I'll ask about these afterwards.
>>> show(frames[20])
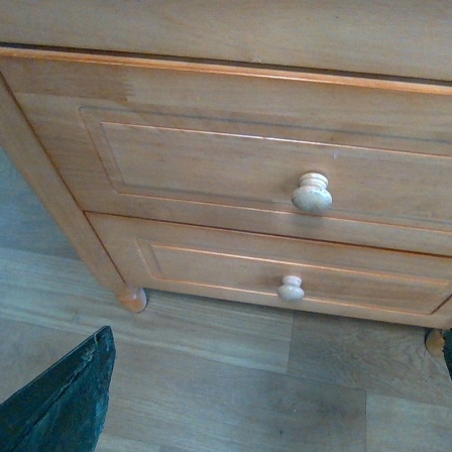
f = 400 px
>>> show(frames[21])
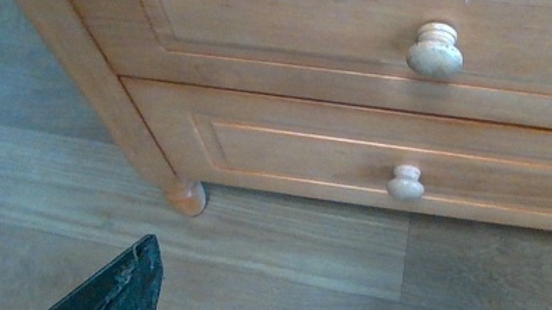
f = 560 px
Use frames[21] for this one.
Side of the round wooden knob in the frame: right.
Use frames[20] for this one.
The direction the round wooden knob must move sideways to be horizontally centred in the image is left.
